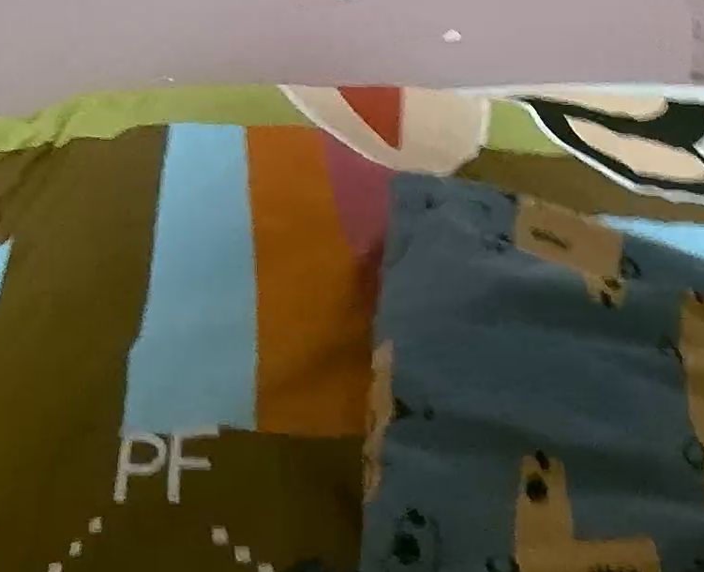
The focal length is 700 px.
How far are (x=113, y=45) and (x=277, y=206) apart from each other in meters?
0.199

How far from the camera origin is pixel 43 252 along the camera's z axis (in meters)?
0.290

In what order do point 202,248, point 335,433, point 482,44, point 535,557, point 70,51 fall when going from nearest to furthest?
point 535,557, point 335,433, point 202,248, point 70,51, point 482,44

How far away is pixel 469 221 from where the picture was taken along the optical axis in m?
0.258

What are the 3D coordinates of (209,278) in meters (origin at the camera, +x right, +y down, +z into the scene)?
(-0.057, -0.004, 0.275)

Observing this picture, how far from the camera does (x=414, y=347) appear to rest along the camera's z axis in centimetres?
21.6

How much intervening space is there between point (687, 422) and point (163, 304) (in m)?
0.192

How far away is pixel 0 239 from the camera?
11.83 inches

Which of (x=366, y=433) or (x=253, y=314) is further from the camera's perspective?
(x=253, y=314)

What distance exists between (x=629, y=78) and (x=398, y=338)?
400mm

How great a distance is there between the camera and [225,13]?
0.424 metres

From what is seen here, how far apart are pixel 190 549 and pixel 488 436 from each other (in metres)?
0.092

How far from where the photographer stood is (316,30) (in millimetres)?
445

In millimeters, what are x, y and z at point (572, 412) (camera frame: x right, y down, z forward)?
(66, 38, 202)

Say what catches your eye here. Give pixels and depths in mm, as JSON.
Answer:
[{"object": "bedspread", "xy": [59, 333], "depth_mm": 252}]

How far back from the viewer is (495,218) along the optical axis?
260 mm

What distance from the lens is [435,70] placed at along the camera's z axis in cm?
48.0

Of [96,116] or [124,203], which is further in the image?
[96,116]
